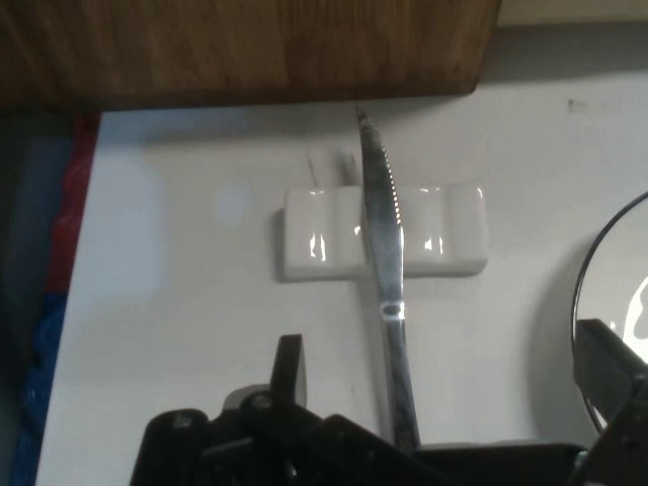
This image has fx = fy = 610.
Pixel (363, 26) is 58 mm above the work surface.
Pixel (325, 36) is 52 mm above the work surface.
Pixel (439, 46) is 39 mm above the work surface.
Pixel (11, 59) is 49 mm above the work surface.
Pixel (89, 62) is 43 mm above the work surface.
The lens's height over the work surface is 296 mm.
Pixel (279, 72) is 27 mm above the work surface.
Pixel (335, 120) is 0 mm above the work surface.
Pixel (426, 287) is 0 mm above the work surface.
